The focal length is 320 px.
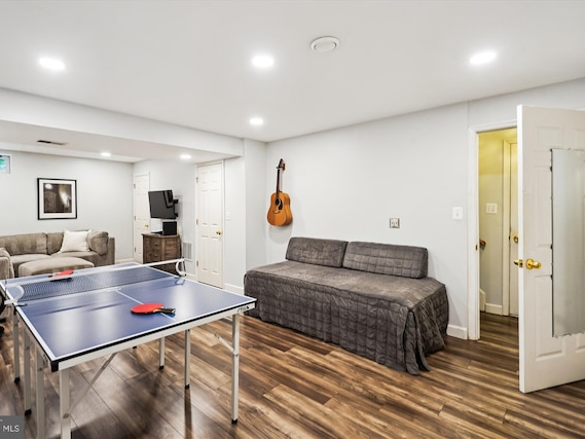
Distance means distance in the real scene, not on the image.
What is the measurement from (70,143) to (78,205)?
3694mm

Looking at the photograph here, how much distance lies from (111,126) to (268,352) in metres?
2.83

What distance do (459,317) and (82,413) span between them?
3.32 metres

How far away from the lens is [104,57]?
2.15 metres

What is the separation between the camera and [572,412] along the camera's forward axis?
211 centimetres

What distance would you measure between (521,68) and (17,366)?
4.43m

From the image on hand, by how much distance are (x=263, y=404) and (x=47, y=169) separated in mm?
6664

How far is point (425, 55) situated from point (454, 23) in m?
0.37

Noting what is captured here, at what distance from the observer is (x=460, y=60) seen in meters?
2.30

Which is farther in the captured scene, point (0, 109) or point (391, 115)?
point (391, 115)

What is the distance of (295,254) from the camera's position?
439 cm

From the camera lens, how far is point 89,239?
5904 millimetres

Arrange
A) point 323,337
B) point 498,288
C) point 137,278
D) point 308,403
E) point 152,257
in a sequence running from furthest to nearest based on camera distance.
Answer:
point 152,257 → point 498,288 → point 323,337 → point 137,278 → point 308,403

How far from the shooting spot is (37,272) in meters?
4.47

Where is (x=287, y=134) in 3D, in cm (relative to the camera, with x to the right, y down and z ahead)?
(-8, -120, 443)

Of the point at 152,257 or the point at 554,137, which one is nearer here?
the point at 554,137

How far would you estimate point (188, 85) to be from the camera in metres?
2.69

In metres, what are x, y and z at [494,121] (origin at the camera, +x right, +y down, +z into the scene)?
(1.89, -0.92, 3.04)

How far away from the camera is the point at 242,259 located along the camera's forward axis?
474 centimetres

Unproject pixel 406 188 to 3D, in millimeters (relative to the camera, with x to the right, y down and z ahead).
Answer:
(1281, -347, 3611)

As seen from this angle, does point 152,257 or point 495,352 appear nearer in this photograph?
point 495,352

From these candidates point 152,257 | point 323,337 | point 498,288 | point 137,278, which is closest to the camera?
point 137,278

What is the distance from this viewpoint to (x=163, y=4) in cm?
162
